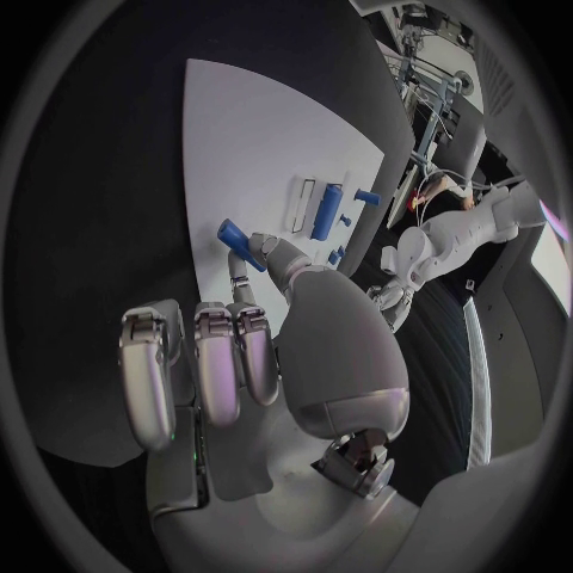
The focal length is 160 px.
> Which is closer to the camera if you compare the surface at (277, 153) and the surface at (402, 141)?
the surface at (277, 153)
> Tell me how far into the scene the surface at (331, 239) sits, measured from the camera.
30.2cm
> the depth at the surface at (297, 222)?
20.0cm
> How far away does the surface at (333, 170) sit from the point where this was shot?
18.9cm
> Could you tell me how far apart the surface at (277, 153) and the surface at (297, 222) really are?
8.4cm
